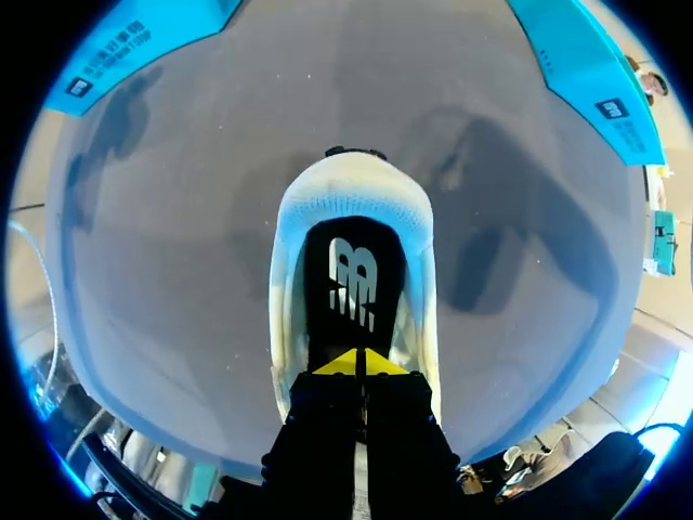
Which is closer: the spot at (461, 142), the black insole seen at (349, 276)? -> the black insole seen at (349, 276)
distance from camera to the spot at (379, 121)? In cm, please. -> about 15.3 centimetres
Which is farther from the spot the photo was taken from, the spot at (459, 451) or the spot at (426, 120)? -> the spot at (459, 451)
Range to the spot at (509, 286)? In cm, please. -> about 19.6 centimetres
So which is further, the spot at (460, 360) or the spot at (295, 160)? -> the spot at (460, 360)
